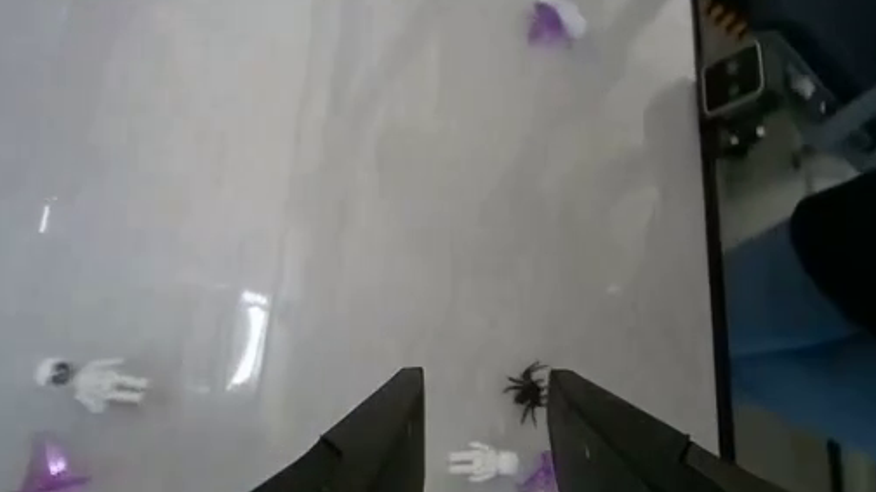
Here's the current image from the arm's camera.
Would the claim 'the black spider at (525,386) sits to the left of the purple hat at (46,473) from the camera's view' be accurate? no
Suppose a depth-based mist overlay is applied to the picture. Which of the purple hat at (46,473) or the black spider at (525,386) would be hidden less by the mist? the purple hat
Relative to the black spider at (525,386), does the purple hat at (46,473) belong to the background or the foreground of the shot? the foreground
Which half of the photo should I crop off to keep the purple hat at (46,473), left or right? right
